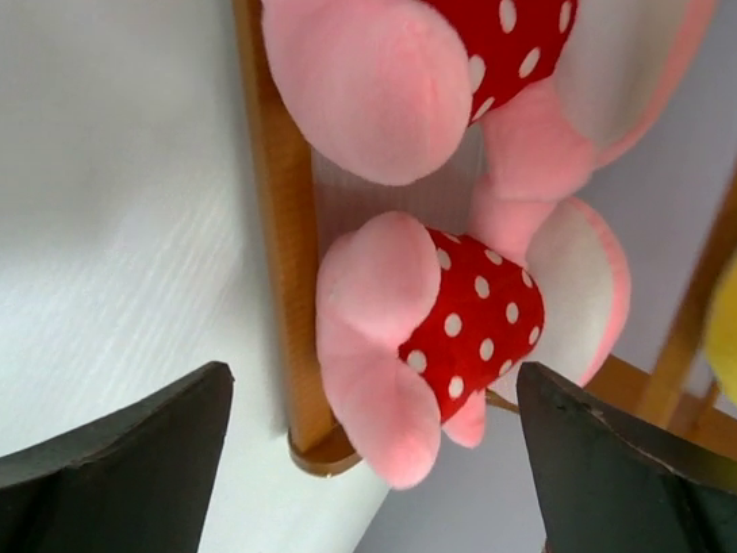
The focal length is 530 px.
What depth would a depth sensor at the camera report for the point at 409,454?
188 mm
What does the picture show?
A gripper's dark fingers are near pink plush toys in polka-dot fabric on a wooden rack.
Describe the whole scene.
Two pink plush toys with red, white-dotted fabric on their bodies rest against a wooden rail, beside a pale surface. Two dark gripper fingers reach in from the bottom of the view. Part of something yellow shows at the right edge, near more wooden pieces.
Depth of the point at 342,546 from the viewer?
400 mm
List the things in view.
Pink plush toys, wooden rails, gripper fingers, pale surface, yellow object
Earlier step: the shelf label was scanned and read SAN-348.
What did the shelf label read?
The shelf label read SAN-348.
whether the point at 313,491 is farther from the viewer than the pink doll located at 441,337
Yes
